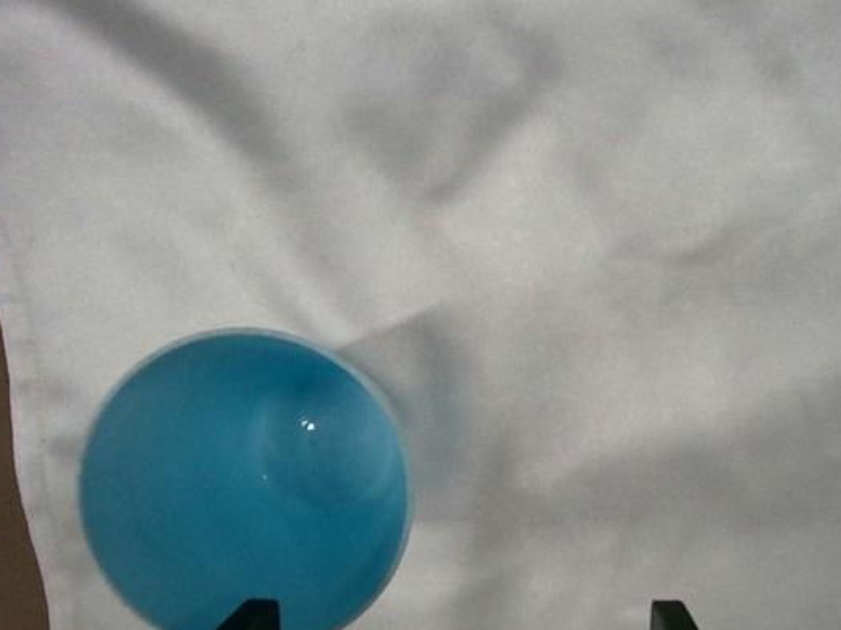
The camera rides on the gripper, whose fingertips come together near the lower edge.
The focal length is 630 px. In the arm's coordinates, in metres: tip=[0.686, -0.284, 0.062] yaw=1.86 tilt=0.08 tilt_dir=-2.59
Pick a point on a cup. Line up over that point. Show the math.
Cup: at (243, 487)
Spot straight below the gripper: (481, 563)
Error right in the picture ≈ -0.077 m
Error up in the picture ≈ 0.031 m
Picture right, in the arm's axes = (cos(yaw), sin(yaw)) = (cos(1.86), sin(1.86)) = (-0.285, 0.958)
Picture up, in the arm's axes = (-sin(yaw), cos(yaw)) = (-0.958, -0.285)
Move = error right × picture right + error up × picture up = -0.077 × (-0.285, 0.958) + 0.031 × (-0.958, -0.285) = (-0.008, -0.083) m
New position = tip + move = (0.686, -0.284) + (-0.008, -0.083) = (0.678, -0.367) m
Length of the move = √((-0.008)² + (-0.083)²) = 0.083 m
Lined up already (within 0.02 m)? 0.083 ≥ 0.02, so no
